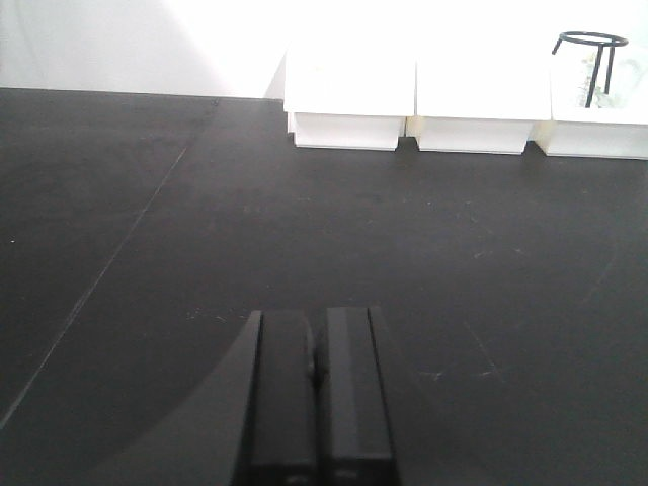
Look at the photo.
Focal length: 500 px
Give me the depth of the surface at 417,361. Give it in m. Just the number.
Answer: 0.32
Compute the depth of the surface at 496,356 in camera coordinates. Give it in m. Just the number.
Answer: 0.33
Give me the depth of the surface at 318,427. Give it in m. Just the number.
Answer: 0.08
